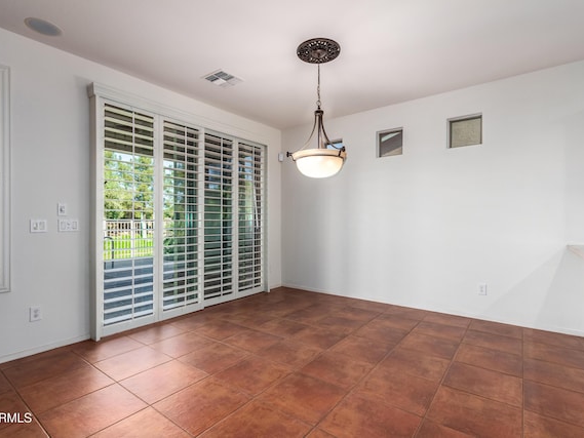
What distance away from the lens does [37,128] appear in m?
2.65

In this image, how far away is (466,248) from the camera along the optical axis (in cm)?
369

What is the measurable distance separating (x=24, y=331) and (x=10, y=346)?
0.13 metres

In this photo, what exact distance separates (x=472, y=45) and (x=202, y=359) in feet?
11.6

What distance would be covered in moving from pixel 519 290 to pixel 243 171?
12.2ft

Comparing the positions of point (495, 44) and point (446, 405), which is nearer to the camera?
point (446, 405)

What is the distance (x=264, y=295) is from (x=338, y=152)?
2864 mm

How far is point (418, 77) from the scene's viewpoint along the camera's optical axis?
3.39 metres

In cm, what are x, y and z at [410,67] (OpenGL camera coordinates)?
(118, 152, -315)

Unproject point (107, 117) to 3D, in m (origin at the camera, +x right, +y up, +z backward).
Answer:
(-1.82, 1.00, -3.04)

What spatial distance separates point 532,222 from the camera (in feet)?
10.9

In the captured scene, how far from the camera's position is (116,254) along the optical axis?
10.1ft

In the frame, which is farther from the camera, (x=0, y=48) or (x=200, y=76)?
(x=200, y=76)

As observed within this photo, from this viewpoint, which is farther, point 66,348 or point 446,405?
point 66,348

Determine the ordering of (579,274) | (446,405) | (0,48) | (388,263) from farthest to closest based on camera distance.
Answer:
1. (388,263)
2. (579,274)
3. (0,48)
4. (446,405)

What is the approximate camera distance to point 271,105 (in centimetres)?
418

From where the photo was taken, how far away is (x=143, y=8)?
2246 mm

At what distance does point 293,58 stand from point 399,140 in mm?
1962

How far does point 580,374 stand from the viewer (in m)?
2.36

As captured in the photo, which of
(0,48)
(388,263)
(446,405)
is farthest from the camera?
(388,263)

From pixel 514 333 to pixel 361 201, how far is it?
228cm

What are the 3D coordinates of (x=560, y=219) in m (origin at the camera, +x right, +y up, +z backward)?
(2.70, 0.00, -3.19)

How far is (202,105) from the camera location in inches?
160
